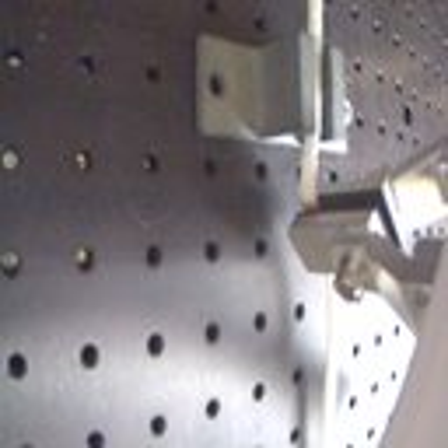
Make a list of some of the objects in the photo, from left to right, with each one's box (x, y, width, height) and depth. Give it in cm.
- perforated metal panel: [0, 0, 448, 448]; 13.0 cm
- metal bracket: [196, 35, 150, 119]; 14.5 cm

